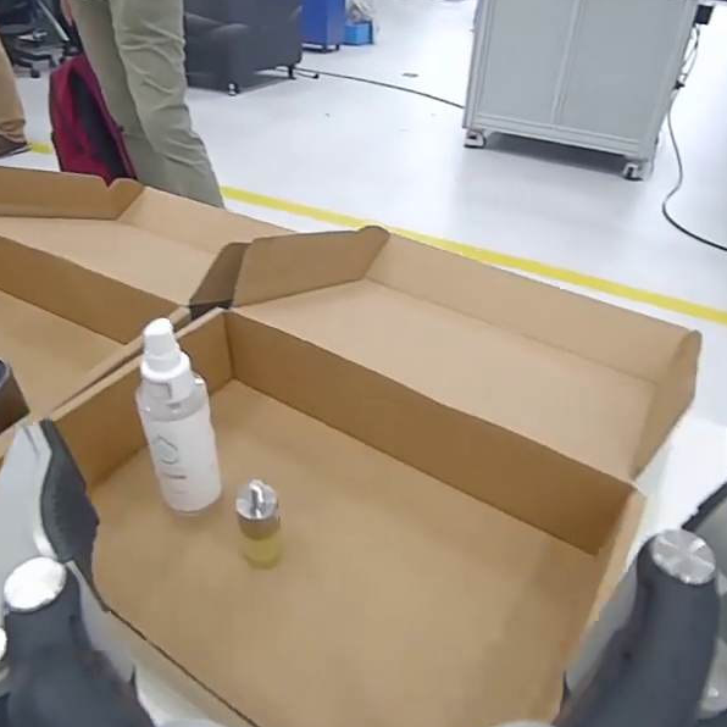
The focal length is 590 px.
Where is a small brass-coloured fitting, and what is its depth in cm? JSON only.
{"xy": [257, 525], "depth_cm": 33.8}
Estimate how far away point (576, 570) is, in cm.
36.5
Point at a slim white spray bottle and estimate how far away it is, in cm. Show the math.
Location: (181, 442)
Edges: (142, 422), (210, 411)
Apparent size = √((210 - 142)² + (422 - 411)²) = 69 px
True size ≈ 3.8 cm
Depth = focal length · true size / apparent size = 590 · 3.8 / 69 = 32.5 cm
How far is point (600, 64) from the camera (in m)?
2.455
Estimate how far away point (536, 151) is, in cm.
293.2
